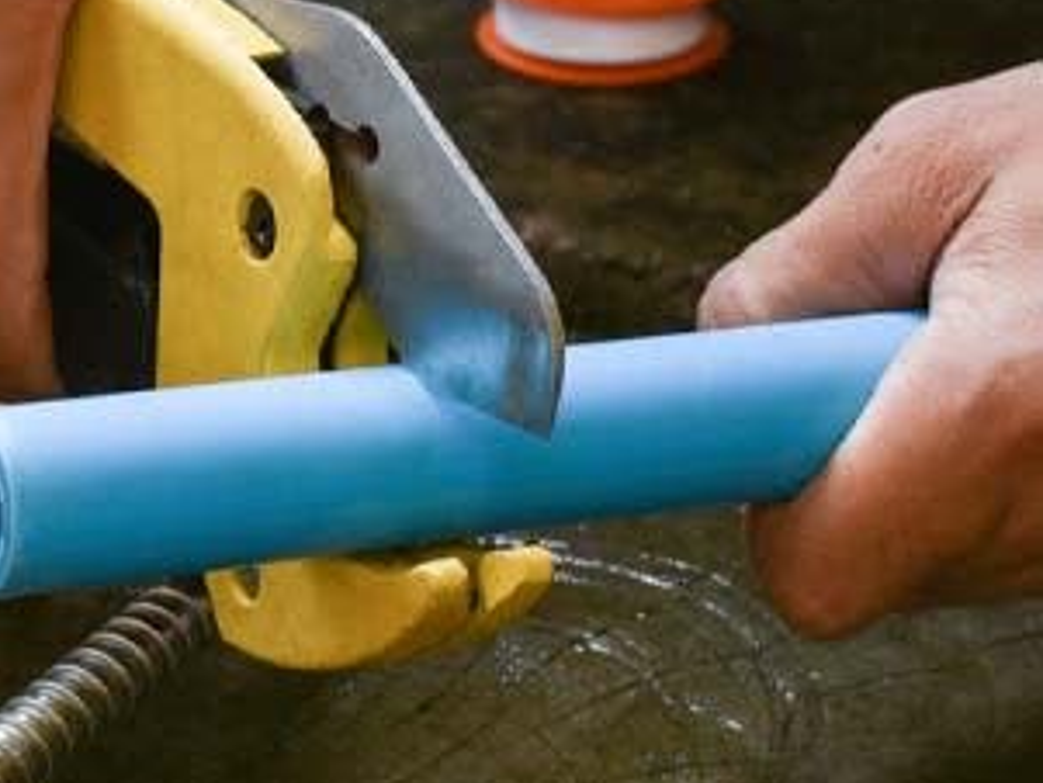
Actual length of the white teflon tape near column 597, row 36, please. Report lengths in centimetres. Round it. -> 5 cm
Please report the distance between the lens and the yellow pipe cutter near column 289, row 261. Report lengths in centimetres. Round it. -> 60 cm
How far is the blue pvc pipe near column 379, row 455 to the roll of thread seal tape near column 604, row 5 in centimetres? Round it. -> 46 cm
Depth to the metal cutting blade near column 421, row 220, please. Report lengths in centimetres. Round it. -> 58 cm
What distance is there between the white teflon tape near column 597, row 36 and the metal cutting blade near column 421, row 220 in centimetres? Round it. -> 45 cm
